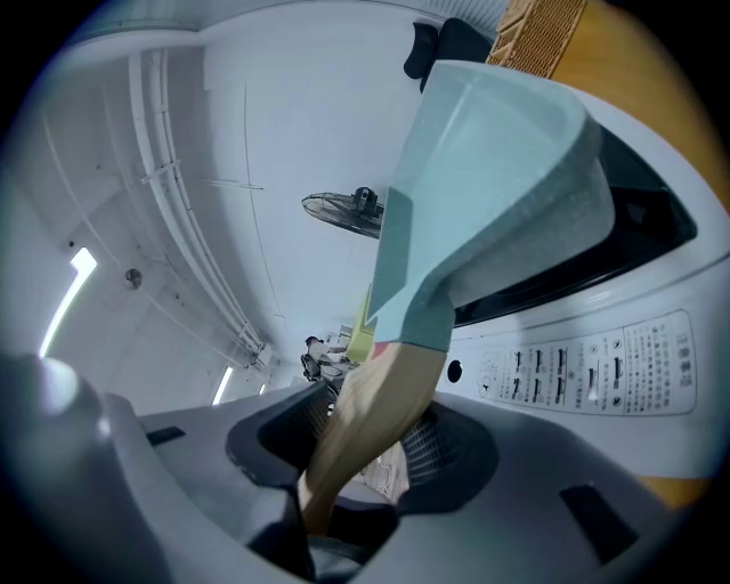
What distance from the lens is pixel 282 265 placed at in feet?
6.279

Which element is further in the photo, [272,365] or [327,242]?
[272,365]

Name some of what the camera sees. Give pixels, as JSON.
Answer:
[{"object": "pan", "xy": [491, 171]}]

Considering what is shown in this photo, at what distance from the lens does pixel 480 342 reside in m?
0.134

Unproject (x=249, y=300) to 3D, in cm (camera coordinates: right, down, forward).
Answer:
(-205.1, 9.2, 274.0)

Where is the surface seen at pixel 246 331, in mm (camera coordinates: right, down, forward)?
(-2211, 678, 2849)

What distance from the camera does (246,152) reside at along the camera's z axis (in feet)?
3.175

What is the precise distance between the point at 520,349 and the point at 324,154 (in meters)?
1.391

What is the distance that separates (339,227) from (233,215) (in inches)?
46.23

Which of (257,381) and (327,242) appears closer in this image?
(327,242)

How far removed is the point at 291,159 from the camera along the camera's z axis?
3.324 feet

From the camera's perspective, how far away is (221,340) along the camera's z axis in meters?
2.858

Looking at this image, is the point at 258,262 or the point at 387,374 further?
the point at 258,262

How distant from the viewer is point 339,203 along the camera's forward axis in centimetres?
86.2

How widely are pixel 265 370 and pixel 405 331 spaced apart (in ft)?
19.072

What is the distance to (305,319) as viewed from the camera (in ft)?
9.388

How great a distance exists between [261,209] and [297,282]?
977mm

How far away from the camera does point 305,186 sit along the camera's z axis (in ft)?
3.858
